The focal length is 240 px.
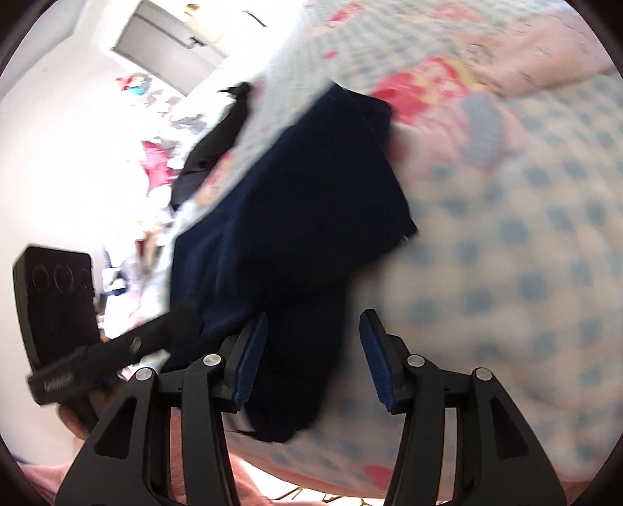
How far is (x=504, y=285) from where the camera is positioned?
9.0 centimetres

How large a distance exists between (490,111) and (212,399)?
233 millimetres

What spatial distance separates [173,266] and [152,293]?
0.436 ft

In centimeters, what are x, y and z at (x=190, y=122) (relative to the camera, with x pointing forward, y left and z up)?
(52.1, 32.4, 35.8)

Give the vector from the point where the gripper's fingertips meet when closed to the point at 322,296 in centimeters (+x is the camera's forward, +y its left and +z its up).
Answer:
(1.4, -0.6, 1.1)

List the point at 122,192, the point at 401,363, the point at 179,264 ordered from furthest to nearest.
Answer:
the point at 122,192 > the point at 179,264 > the point at 401,363

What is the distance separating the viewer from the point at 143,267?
0.450 meters

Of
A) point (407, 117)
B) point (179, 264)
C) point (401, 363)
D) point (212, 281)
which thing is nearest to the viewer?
point (401, 363)

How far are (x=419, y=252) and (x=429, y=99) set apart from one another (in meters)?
0.158

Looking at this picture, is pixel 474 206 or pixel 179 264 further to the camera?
pixel 179 264

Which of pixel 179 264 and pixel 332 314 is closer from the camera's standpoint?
pixel 332 314

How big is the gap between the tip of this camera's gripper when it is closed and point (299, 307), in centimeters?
1.4

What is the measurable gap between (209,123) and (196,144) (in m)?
0.098

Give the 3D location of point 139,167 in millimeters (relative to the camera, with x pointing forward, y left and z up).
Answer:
(433, 403, 202)

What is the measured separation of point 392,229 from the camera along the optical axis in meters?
0.133

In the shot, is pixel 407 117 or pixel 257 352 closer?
pixel 257 352

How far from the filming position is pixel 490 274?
0.097 meters

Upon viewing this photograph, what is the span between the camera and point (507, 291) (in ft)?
0.289

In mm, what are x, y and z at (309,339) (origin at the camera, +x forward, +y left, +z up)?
(136, 0, -51)

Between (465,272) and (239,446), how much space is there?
0.779ft

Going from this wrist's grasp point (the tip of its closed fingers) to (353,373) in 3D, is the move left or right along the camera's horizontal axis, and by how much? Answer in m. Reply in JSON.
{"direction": "right", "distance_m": 0.025}

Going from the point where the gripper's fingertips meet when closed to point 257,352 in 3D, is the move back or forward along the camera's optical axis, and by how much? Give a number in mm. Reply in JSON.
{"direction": "back", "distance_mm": 35}

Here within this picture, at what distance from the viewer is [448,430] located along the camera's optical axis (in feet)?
0.271

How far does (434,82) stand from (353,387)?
0.279 m

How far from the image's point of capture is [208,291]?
0.766 ft

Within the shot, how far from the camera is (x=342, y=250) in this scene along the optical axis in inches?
5.30

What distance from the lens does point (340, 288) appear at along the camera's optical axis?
0.144 metres
